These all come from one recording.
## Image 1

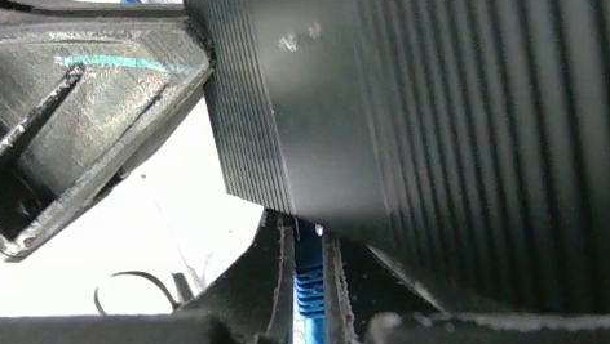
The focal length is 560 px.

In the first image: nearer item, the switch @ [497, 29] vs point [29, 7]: the switch @ [497, 29]
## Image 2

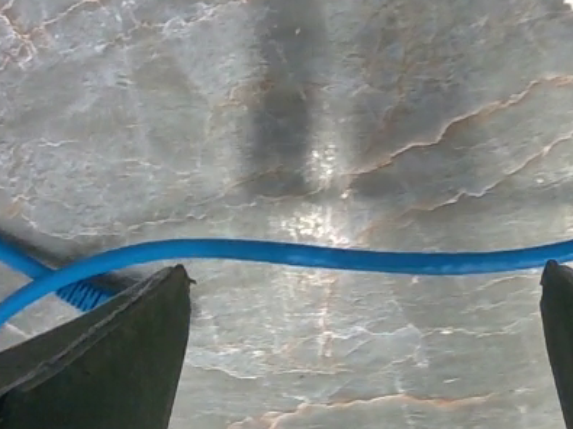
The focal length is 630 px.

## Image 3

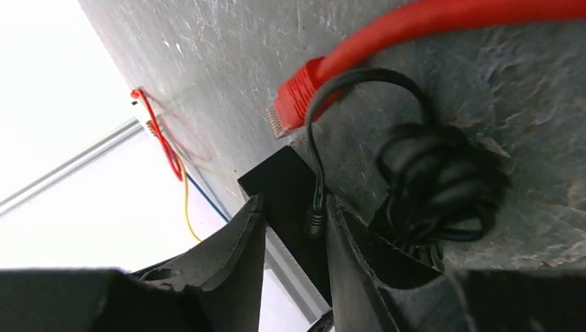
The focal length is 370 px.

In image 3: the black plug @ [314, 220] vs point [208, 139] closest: the black plug @ [314, 220]
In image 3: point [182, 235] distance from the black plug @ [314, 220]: 74.3 cm
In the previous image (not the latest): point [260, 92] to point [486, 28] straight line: 6.9 cm
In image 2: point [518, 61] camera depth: 17.5 cm
